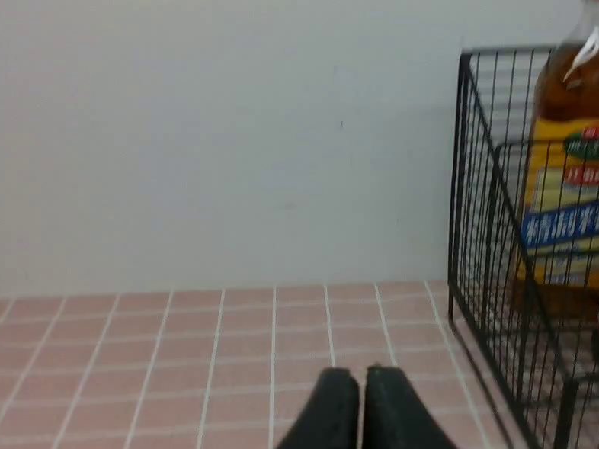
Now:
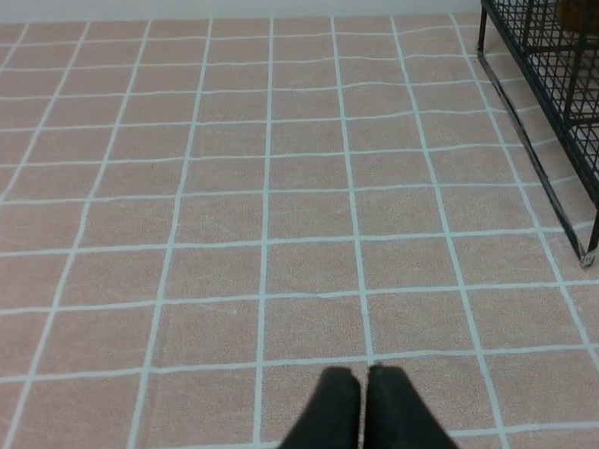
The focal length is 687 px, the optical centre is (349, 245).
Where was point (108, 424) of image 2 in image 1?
out of view
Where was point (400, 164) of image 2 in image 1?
hidden
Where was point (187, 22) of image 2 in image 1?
[203, 292]
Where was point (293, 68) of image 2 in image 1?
[293, 336]
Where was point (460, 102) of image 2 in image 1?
[435, 368]
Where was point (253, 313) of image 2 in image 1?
out of view
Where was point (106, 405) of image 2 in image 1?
out of view
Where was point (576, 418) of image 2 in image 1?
out of view
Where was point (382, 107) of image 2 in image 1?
hidden
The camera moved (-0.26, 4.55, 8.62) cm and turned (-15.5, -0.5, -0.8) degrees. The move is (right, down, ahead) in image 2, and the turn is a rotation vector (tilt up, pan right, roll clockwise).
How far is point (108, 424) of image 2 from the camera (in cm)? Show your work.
Match in image 1: out of view, so can't triangulate
Depth by eye ≈ 27.5 cm
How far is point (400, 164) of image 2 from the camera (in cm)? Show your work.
Match in image 1: hidden, so can't triangulate
Depth by eye ≈ 41.1 cm
